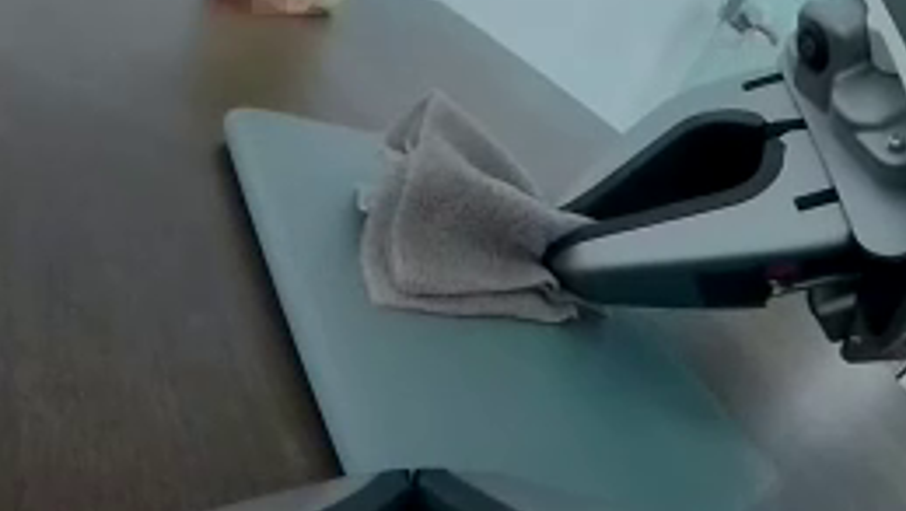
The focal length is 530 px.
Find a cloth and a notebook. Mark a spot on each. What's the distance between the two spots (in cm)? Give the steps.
Cloth: pixel (459, 222), depth ≈ 17.4 cm
Notebook: pixel (494, 383), depth ≈ 15.8 cm
Gap in the image plane ≈ 5.1 cm
Depth gap = 17.4 − 15.8 = 1.6 cm
Straight-line distance = √(gap in the image plane² + depth gap²) = √(5.1² + 1.6²) = 5.3 cm
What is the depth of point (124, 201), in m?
0.17
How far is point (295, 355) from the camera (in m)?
0.15
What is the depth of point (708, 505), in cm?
14.7
